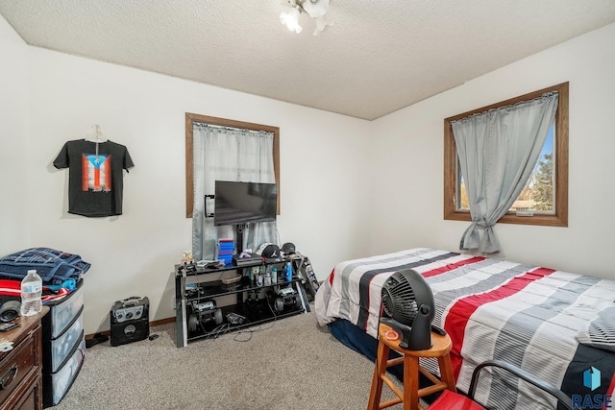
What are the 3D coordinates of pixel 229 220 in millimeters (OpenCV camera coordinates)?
(-840, 165, 2688)

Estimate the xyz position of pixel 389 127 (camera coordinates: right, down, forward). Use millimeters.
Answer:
(1263, -1197, 3855)

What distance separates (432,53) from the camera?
7.61ft

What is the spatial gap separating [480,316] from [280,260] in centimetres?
187

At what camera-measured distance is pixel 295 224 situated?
135 inches

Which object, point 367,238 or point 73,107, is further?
point 367,238

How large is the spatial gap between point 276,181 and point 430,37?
2163mm

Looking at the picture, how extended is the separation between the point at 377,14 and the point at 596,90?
6.22 feet

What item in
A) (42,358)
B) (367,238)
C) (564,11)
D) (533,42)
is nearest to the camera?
(42,358)

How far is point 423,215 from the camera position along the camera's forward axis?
336 centimetres

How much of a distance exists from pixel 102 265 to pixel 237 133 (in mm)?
1915

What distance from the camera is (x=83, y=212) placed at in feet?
7.41

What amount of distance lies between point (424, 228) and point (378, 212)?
0.84m

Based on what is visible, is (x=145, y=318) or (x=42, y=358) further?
(x=145, y=318)

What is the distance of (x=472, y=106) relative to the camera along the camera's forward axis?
9.27 feet

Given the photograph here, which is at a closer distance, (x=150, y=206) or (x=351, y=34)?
(x=351, y=34)

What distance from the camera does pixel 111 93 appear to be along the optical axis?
241 centimetres

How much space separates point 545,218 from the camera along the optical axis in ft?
7.59

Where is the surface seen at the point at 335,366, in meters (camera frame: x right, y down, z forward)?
(0.22, 1.23, 1.90)

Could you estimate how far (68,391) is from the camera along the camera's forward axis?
1.68m

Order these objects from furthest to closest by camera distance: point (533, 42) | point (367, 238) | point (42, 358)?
point (367, 238), point (533, 42), point (42, 358)

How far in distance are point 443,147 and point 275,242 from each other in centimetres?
241

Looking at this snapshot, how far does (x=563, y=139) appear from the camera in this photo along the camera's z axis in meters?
2.19
